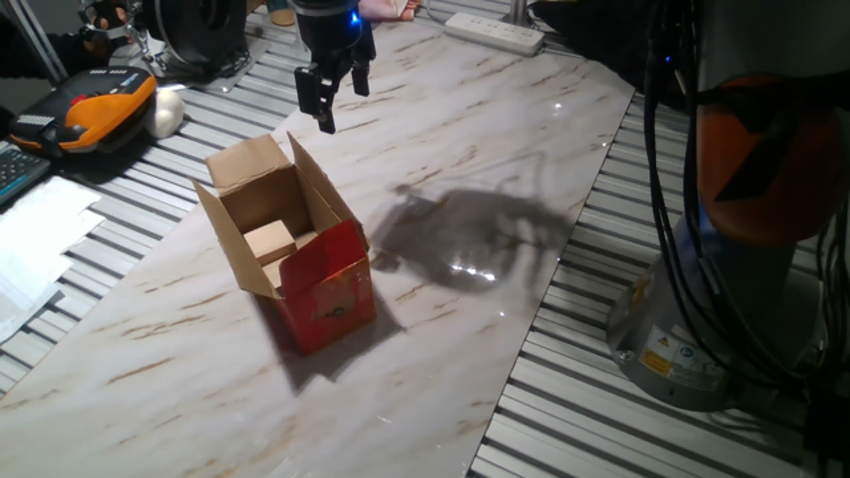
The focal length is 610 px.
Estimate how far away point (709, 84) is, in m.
0.495
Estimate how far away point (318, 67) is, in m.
0.736
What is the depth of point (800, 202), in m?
0.478
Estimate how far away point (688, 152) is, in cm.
53.8
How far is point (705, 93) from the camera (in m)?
0.500
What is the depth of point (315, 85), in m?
0.729
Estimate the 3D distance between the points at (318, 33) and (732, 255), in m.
0.499
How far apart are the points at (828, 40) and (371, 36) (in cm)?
53.2
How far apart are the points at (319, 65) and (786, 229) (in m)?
0.525
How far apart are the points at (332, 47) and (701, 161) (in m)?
0.431
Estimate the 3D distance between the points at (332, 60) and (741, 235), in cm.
49.5
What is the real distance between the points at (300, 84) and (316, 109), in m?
0.035
